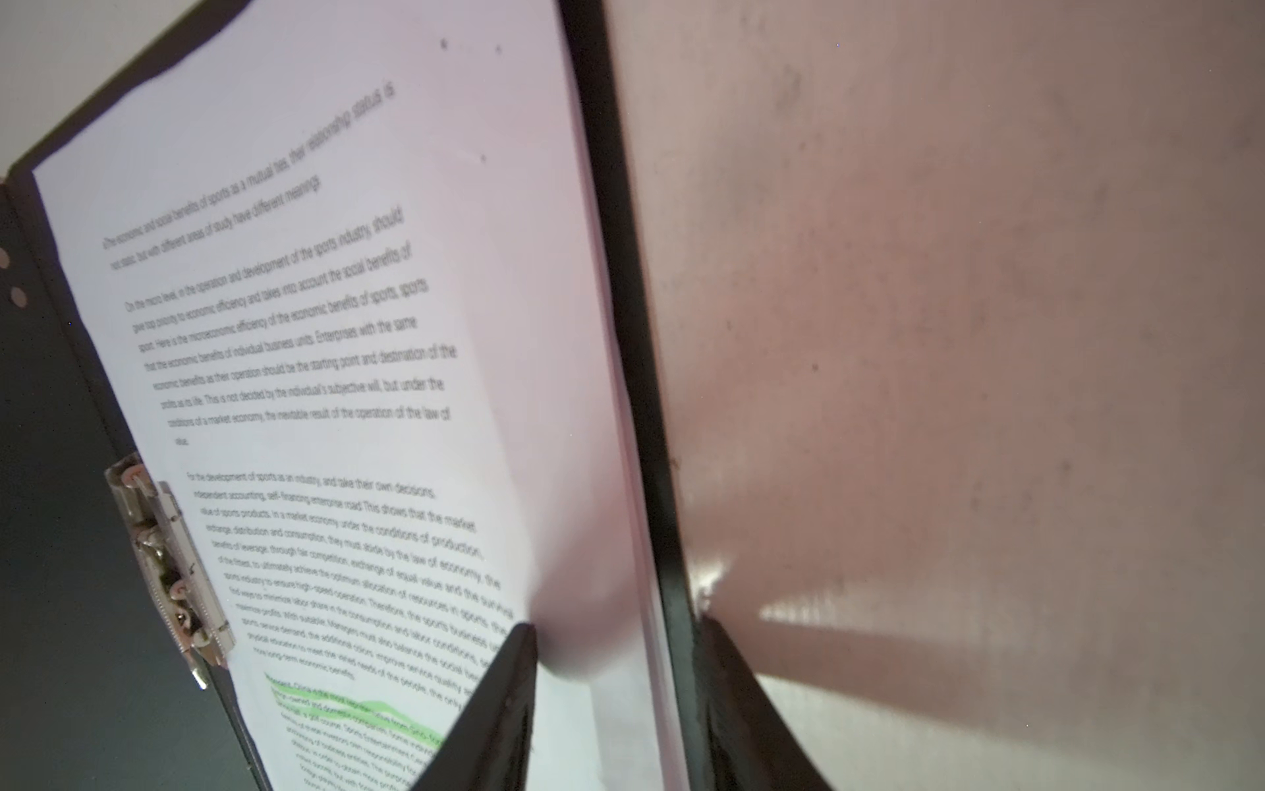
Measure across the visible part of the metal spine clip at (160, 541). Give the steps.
Physical size ≈ 9.9 cm
Endpoints: (125, 458), (212, 664)
Size in pixels = √((212 − 125)² + (664 − 458)²) = 224 px
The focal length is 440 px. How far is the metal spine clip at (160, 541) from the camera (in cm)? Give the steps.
Distance from the camera = focal length × physical size ÷ size in pixels = 440 × 9.9 ÷ 224 = 19.4 cm
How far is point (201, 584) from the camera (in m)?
0.19
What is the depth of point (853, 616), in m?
0.08
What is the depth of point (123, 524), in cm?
20.8
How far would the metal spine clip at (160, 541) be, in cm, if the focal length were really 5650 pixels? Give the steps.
Distance from the camera = focal length × physical size ÷ size in pixels = 5650 × 9.9 ÷ 224 = 249.7 cm
